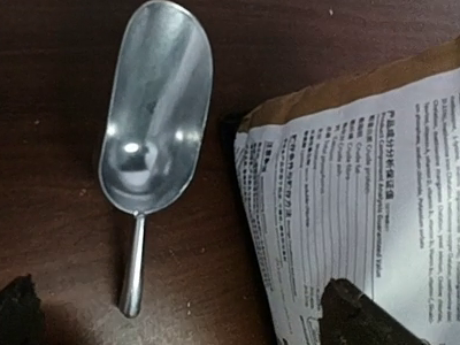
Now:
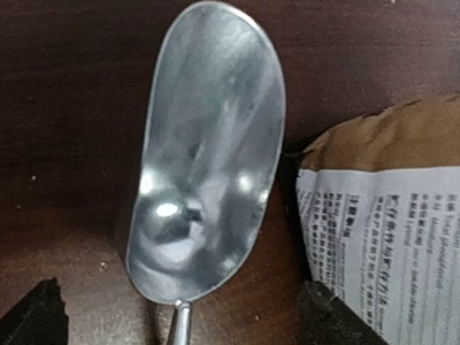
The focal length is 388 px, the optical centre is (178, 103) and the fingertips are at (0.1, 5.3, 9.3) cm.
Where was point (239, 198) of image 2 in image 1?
[183, 138]
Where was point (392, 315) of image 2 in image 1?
[295, 223]
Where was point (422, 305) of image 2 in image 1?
[313, 209]
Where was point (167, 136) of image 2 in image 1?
[130, 94]
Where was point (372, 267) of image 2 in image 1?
[280, 189]
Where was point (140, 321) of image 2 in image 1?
[109, 235]
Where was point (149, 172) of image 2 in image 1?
[116, 120]
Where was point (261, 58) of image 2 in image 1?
[198, 39]
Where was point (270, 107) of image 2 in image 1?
[204, 72]
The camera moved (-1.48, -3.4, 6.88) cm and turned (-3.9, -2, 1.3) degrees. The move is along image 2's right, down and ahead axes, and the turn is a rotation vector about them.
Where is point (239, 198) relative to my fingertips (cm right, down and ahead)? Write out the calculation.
Match in image 1: (183, 138)
Lens distortion: small
With the camera's turn undone = (183, 138) rotated by (3.9, 2, -1.3) degrees = (197, 111)
Parallax in y = 111 - 198 = -87 px
Pixels from centre = 111 - 103 = 8 px
Depth = (focal length · move down - pixels from centre · move ahead) / parallax = (388 · (-3.4) - 8 · 6.88) / (-87) = (-1319.2 - 55.04) / (-87) = -1374.24 / (-87) = 15.8 cm
Right of the camera = (x - centre x) · depth / focal length = (239 - 178) · 15.8 / 388 = 2.5 cm
Down from the camera = (y - centre y) · depth / focal length = (198 - 103) · 15.8 / 388 = 3.9 cm
Offset = (right, down, depth) - fingertips = (2.5, 3.9, 15.8) - (0.1, 5.3, 9.3) = (2.4, -1.4, 6.5) cm
Between the fingers? no
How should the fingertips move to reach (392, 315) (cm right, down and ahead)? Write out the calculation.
Match in image 1: (295, 223)
Lens distortion: too large to triangulate
Depth by eye ≈ 11.8 cm
Right of the camera ≈ 8.2 cm
Down from the camera ≈ 8.2 cm
Offset = (right, down, depth) - fingertips = (8.2, 8.2, 11.8) - (0.1, 5.3, 9.3) = (8.1, 2.9, 2.5) cm
Between the fingers? no
